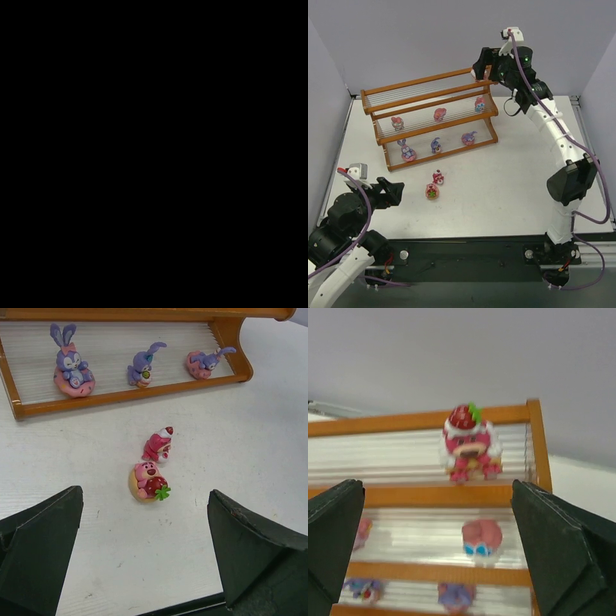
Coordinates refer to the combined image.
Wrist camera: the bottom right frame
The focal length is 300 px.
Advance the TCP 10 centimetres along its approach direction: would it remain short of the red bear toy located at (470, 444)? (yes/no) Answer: no
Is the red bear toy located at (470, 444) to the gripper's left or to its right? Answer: right
